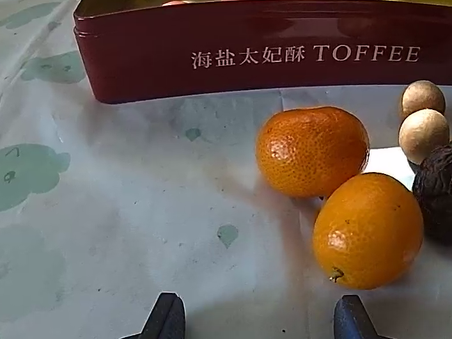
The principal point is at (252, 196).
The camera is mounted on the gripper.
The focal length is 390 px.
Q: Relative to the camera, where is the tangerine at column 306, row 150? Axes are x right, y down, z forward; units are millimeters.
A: (16, -17, 133)
